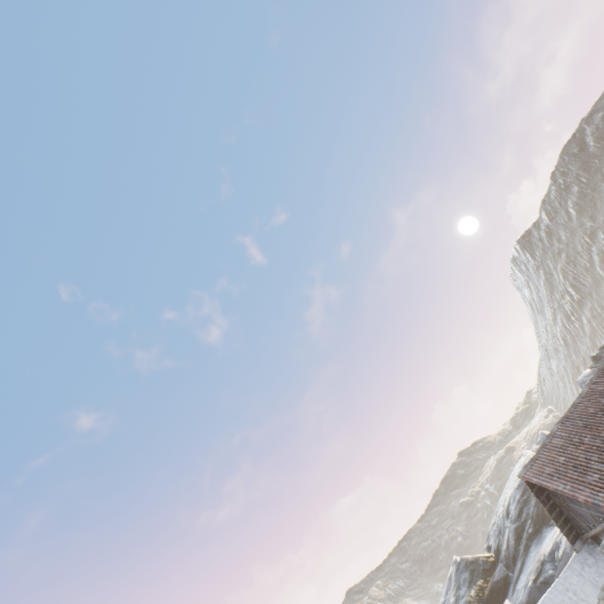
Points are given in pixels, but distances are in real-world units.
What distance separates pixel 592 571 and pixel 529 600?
9978 mm

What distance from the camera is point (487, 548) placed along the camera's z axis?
31.4 metres

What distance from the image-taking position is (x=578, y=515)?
13719 mm

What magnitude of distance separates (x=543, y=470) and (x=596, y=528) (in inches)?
108

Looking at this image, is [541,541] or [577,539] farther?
[541,541]

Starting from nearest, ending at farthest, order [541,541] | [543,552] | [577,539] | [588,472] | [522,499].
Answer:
1. [588,472]
2. [577,539]
3. [543,552]
4. [541,541]
5. [522,499]

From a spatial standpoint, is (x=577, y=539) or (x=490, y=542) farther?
(x=490, y=542)

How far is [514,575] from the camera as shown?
24.3 metres

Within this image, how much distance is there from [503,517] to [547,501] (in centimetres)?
1950

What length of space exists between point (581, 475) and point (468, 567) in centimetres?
2222

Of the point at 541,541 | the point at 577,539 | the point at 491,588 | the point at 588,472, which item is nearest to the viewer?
the point at 588,472

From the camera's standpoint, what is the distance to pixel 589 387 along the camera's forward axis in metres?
16.2

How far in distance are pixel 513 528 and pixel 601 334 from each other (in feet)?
263

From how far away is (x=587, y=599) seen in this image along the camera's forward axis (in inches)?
538

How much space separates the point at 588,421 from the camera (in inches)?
570

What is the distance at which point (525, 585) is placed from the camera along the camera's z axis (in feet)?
70.3

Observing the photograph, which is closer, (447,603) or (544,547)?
(544,547)

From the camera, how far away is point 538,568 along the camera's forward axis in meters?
20.6

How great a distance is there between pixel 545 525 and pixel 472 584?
7.89m

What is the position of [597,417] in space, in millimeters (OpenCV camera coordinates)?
(13600, 5296, 14404)

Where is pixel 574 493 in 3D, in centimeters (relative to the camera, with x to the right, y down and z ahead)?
(1063, 747, 1226)

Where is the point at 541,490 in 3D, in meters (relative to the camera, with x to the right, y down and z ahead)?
(11.01, 8.67, 14.45)

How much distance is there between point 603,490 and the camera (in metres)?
11.6
